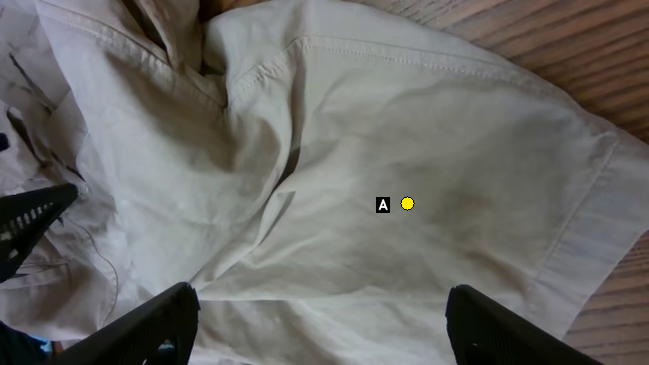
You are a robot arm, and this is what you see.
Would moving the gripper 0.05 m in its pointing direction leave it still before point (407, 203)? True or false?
true
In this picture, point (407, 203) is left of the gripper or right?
right
